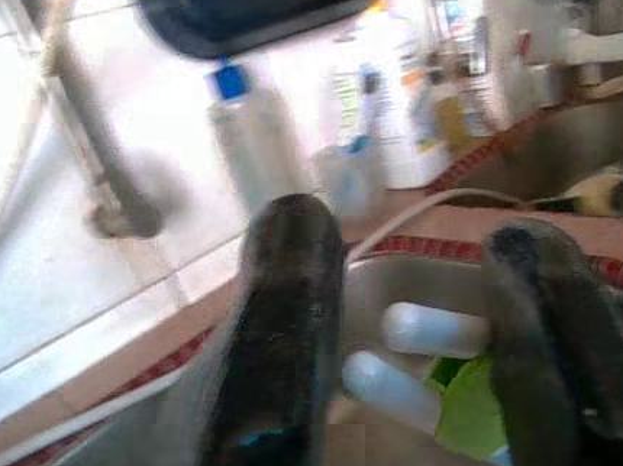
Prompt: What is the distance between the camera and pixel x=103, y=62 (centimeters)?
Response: 52.5 cm

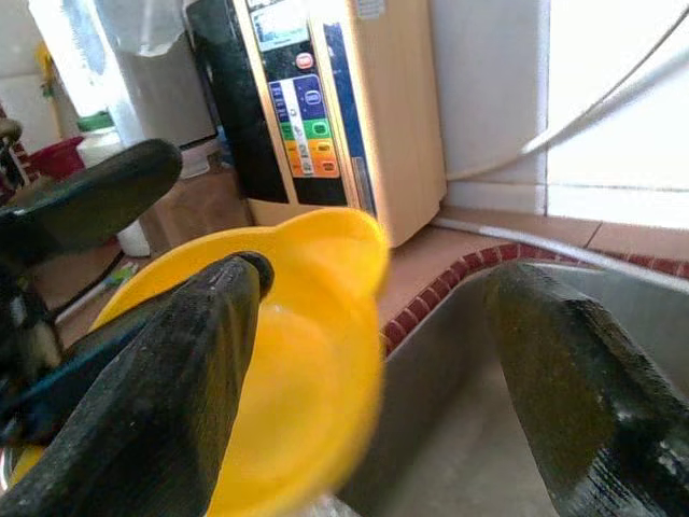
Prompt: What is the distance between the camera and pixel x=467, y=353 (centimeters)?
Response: 44.8 cm

